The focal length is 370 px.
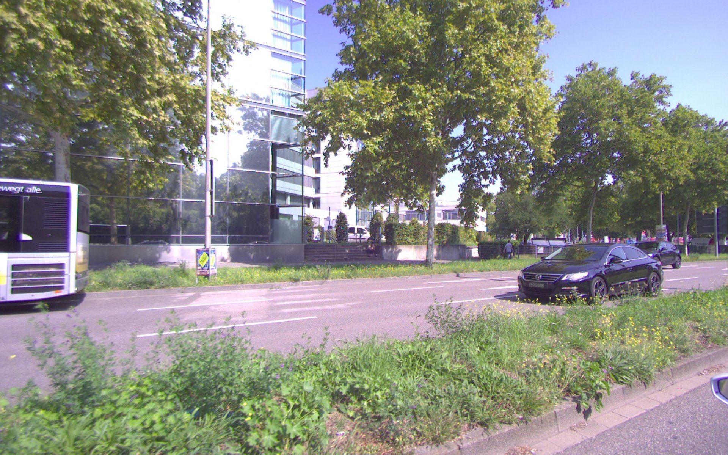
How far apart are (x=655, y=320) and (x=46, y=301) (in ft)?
40.9

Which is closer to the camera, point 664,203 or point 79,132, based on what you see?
point 79,132

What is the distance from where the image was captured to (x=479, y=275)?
15.8 metres

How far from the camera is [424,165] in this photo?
18.4m

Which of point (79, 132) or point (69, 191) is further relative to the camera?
point (79, 132)

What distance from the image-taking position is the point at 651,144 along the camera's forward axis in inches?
876

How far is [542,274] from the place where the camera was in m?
9.16

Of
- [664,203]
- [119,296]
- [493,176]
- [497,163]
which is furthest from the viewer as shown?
[664,203]

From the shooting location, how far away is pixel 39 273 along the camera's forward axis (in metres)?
7.82

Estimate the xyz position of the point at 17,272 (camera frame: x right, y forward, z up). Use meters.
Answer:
(-7.13, 7.62, -0.83)

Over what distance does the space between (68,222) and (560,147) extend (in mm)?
26599

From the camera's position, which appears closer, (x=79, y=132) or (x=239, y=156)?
(x=79, y=132)

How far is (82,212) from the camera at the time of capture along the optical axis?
8.80 m

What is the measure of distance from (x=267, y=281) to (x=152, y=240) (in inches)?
452

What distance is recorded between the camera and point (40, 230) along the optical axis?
25.3 feet

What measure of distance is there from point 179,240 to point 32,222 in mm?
14063

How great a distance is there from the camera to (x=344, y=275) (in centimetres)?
1452

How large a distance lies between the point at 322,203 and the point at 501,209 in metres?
33.0

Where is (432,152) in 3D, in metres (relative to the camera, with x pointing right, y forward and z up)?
(3.08, 17.63, 3.51)

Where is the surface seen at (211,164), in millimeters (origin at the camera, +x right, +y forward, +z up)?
(-5340, 12843, 2181)

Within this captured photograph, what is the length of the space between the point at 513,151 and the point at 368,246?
1165cm

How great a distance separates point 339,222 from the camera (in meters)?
30.6

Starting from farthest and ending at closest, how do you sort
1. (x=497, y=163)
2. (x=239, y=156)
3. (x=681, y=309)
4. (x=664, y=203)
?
(x=664, y=203) > (x=239, y=156) > (x=497, y=163) > (x=681, y=309)
